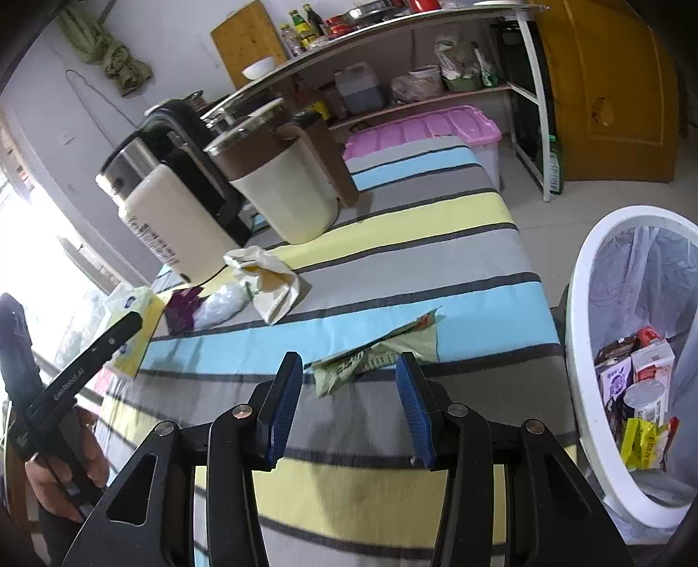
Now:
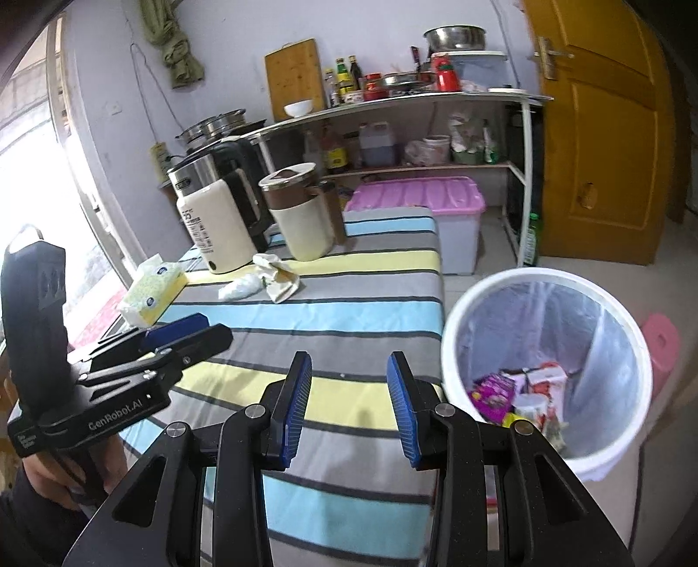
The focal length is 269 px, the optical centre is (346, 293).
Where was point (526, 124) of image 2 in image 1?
[526, 36]
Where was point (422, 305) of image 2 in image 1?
[518, 293]
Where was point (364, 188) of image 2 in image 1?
[355, 138]
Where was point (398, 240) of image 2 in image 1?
[434, 185]
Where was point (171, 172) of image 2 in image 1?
[102, 177]
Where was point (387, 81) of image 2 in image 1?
[352, 14]
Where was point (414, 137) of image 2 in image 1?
[397, 73]
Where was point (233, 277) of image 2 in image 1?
[213, 288]
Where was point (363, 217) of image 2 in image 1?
[373, 162]
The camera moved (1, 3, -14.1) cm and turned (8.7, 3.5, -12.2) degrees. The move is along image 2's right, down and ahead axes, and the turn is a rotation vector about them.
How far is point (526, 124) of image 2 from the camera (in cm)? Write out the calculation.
Match in image 1: (526, 36)
Lens distortion: too large to triangulate
Depth ≈ 60.2 cm
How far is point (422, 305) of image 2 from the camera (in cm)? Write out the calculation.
Match in image 1: (518, 293)
Lens distortion: too large to triangulate
Depth ≈ 28.6 cm
